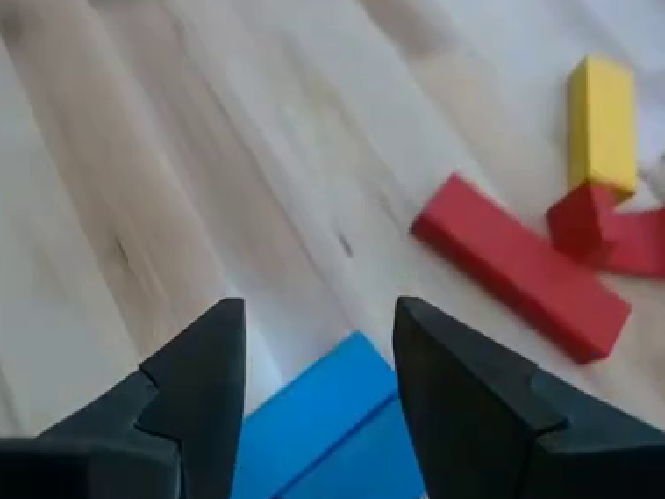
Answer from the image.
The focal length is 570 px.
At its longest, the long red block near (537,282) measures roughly 0.089 meters.
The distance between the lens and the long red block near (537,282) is 0.229 meters.
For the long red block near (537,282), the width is 0.033 meters.
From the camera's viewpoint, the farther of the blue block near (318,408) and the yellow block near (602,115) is the yellow block.
